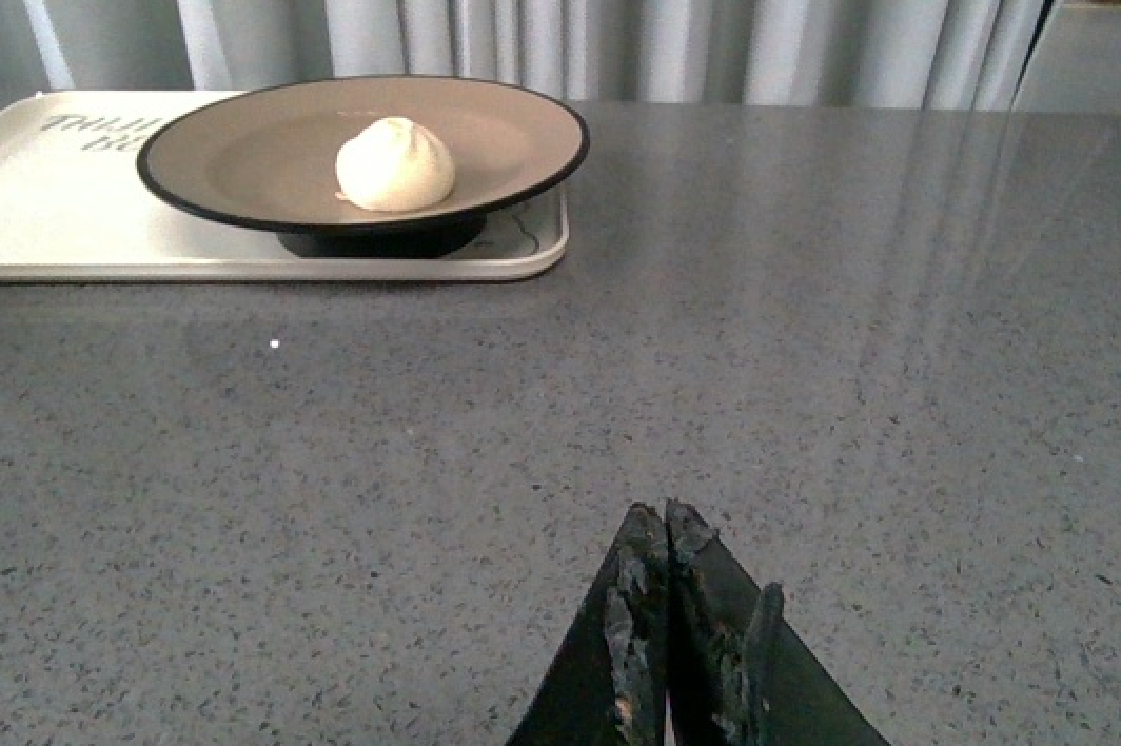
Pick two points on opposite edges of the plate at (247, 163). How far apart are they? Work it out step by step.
Actual size ~ 21.8 cm
Edges: (140, 155), (584, 155)
Apparent size = 584 - 140 = 444 px
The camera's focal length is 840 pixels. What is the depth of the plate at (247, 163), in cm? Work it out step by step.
Depth = focal length * actual size / apparent size = 840 * 21.8 / 444 = 41.2 cm
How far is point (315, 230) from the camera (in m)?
0.344
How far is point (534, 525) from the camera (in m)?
0.272
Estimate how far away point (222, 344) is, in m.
0.361
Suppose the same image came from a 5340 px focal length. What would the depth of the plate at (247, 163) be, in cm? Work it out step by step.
Depth = focal length * actual size / apparent size = 5340 * 21.8 / 444 = 262.2 cm
